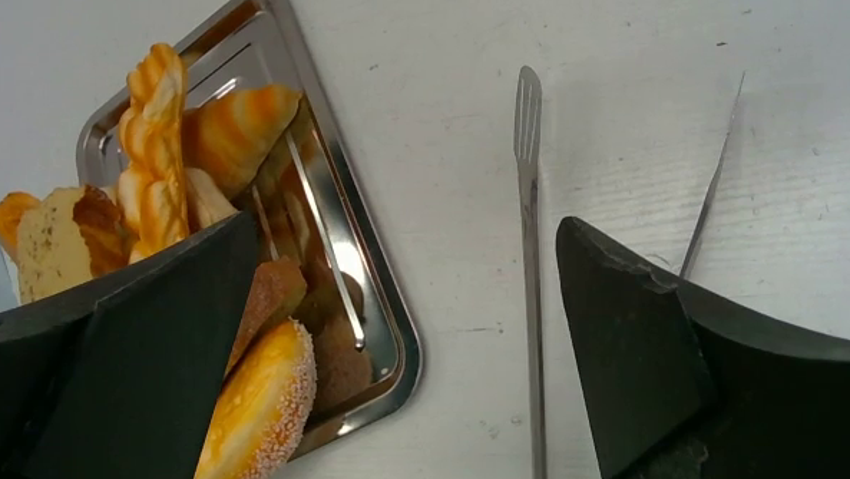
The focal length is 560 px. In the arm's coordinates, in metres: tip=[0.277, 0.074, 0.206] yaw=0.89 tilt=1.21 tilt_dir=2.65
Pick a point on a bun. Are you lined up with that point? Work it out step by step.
Bun: at (232, 131)
Going straight down, the gripper lands at: (570, 282)
Error right in the image: about -0.224 m
Error up in the image: about 0.110 m
Image right, in the arm's axes = (cos(yaw), sin(yaw)) = (cos(0.89), sin(0.89)) = (0.629, 0.777)
Image up, in the arm's axes = (-sin(yaw), cos(yaw)) = (-0.777, 0.629)
Move = error right * image right + error up * image up = -0.224 * (0.629, 0.777) + 0.110 * (-0.777, 0.629) = (-0.226, -0.105) m
Target = tip + move = (0.277, 0.074) + (-0.226, -0.105) = (0.051, -0.031) m
Length of the move = sqrt((-0.226)^2 + (-0.105)^2) = 0.249 m
Lined up (within 0.02 m)? 0.249 >= 0.02, so no
